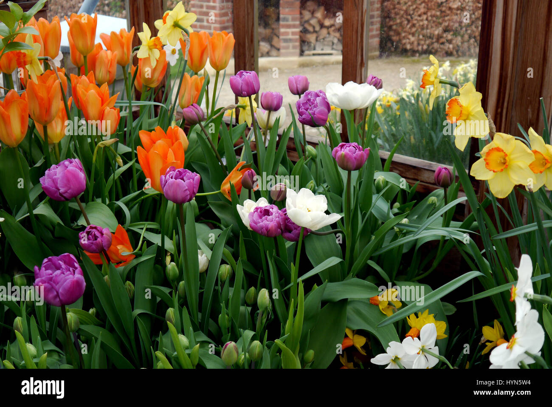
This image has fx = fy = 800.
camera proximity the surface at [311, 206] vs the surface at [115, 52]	surface at [311, 206]
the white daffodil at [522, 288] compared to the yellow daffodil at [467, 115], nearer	white daffodil
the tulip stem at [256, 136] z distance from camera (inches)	52
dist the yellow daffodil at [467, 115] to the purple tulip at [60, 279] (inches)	22
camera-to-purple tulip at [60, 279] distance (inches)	37
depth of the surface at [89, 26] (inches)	54
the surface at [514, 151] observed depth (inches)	38
